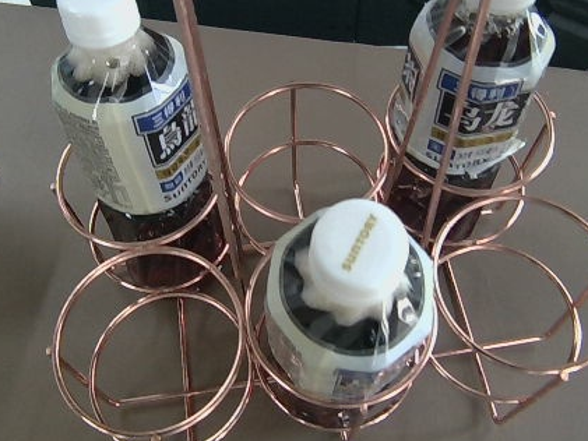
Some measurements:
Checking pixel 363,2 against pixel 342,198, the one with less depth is pixel 342,198.
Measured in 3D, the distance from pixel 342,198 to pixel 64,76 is 227 mm.
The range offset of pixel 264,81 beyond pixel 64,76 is 226 mm.
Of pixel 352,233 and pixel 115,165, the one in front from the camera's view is pixel 352,233.
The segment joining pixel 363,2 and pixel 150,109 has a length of 343 mm.
